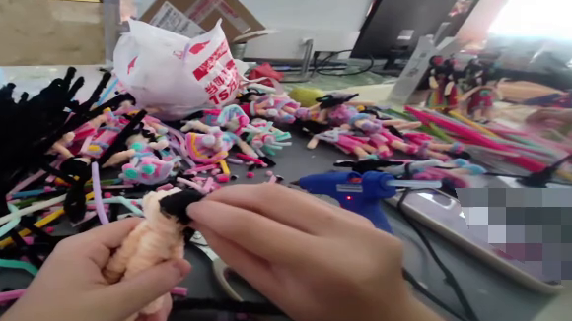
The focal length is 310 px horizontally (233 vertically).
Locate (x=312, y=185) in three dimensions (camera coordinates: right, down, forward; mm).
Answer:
(24, 37, 389)

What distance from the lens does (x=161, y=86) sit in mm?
435

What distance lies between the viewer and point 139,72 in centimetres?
40.4

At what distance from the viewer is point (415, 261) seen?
0.370 meters

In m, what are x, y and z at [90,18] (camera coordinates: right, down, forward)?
(-1.342, -1.376, 1.867)

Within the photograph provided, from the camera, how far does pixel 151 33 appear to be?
413 mm

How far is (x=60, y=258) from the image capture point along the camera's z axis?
5.32 inches

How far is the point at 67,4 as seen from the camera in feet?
5.611

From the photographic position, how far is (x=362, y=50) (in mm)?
1419

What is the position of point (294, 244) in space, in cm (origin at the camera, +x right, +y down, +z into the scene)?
(0.2, 4.2, 12.8)

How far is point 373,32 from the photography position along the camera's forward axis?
1.382 metres

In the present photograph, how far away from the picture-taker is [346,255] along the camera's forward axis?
5.12 inches

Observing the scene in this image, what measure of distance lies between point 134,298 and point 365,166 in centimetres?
41.9
